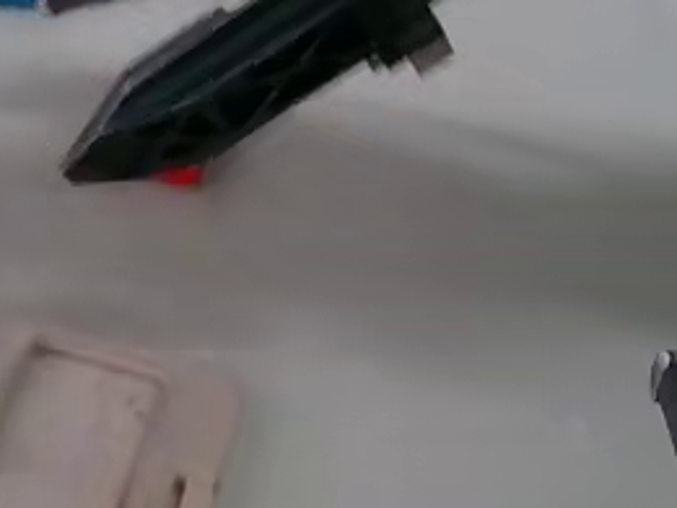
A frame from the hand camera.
Which has the larger depth value, the surface at (623,198) or the surface at (387,322)?
Answer:
the surface at (623,198)
Tell me the distance from the camera to the surface at (115,335).
Answer:
23.6 cm
So is the surface at (325,314) further from the camera than 10 cm, would you say?
Answer:
yep
In this picture, how far from the camera is the surface at (45,447)?
Answer:
21.1 cm
